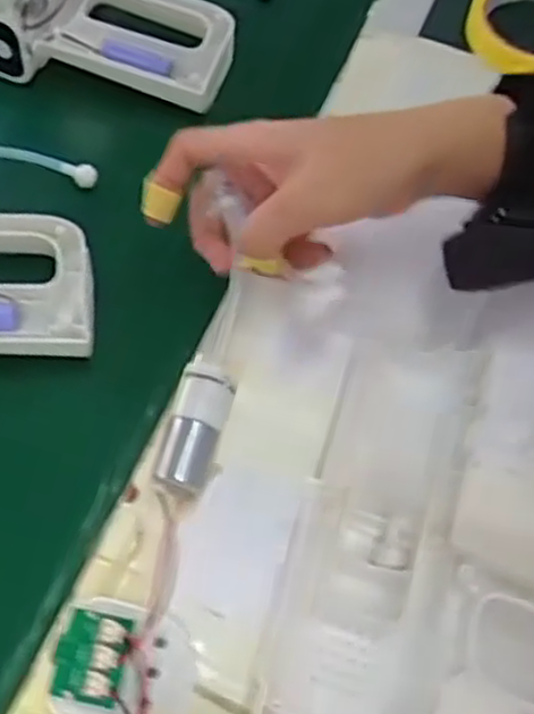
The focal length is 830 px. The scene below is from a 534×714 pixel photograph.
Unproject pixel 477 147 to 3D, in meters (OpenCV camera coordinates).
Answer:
(0.094, -0.094, 0.375)

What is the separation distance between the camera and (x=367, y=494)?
0.38m

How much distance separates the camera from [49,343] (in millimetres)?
419

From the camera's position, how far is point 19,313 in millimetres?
426

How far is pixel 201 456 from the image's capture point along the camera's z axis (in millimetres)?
373

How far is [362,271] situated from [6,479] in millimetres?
452

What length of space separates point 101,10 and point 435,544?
16.47 inches

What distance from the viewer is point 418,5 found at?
60.4 centimetres

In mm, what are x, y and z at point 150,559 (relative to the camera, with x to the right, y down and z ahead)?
(-52, 89, 366)

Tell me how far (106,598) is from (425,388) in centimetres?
17.7

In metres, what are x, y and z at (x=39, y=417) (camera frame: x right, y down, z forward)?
(-0.213, 0.056, 0.762)

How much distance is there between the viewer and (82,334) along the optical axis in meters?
0.42

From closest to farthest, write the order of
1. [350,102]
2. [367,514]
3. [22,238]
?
[367,514] < [22,238] < [350,102]

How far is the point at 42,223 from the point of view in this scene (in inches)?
17.75

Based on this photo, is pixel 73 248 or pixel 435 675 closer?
pixel 435 675

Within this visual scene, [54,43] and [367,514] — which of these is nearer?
[367,514]

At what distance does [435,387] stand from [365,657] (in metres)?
0.13

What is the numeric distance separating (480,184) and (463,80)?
192mm

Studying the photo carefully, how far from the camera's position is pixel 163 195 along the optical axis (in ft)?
1.34

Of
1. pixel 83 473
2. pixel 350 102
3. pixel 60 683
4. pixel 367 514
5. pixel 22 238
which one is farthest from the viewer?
pixel 83 473

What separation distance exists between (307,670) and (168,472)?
0.326 feet

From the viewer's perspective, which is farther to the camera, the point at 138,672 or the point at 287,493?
the point at 287,493

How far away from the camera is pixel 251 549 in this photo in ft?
1.22
